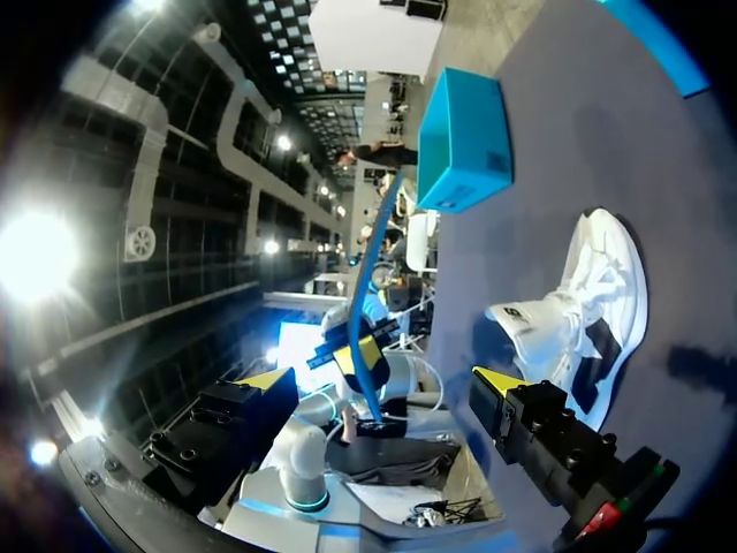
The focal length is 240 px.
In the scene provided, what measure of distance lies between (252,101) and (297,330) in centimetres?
711.6

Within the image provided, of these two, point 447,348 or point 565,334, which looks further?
point 447,348

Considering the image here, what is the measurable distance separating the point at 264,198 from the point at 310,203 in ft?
5.57

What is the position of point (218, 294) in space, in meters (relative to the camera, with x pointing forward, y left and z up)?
(5.247, 4.338, -0.295)

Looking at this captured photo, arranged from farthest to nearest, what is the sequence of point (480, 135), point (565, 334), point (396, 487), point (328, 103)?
point (328, 103)
point (396, 487)
point (480, 135)
point (565, 334)

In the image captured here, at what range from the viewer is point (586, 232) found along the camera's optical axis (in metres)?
0.18

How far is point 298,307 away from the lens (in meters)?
7.00

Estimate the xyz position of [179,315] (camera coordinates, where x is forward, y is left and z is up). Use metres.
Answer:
(3.973, 4.633, -0.723)

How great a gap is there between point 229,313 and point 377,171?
19.841 ft

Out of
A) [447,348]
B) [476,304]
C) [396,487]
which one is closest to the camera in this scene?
[476,304]

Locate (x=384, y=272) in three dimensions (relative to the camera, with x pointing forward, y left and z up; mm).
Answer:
(3484, 7, 152)

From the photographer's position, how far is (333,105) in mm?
6140

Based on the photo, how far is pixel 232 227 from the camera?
5.50 meters

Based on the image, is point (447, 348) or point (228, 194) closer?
point (447, 348)

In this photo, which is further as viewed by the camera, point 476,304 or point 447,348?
point 447,348

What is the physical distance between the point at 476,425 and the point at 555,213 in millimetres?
505

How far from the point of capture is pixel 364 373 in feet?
0.67

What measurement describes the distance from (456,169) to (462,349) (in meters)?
0.50

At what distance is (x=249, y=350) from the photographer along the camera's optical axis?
21.413 ft

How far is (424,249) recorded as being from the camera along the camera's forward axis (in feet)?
5.87

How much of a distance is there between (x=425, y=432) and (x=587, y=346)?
162.0cm

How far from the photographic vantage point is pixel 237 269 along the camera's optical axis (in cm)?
593.9

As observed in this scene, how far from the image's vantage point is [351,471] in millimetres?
2378
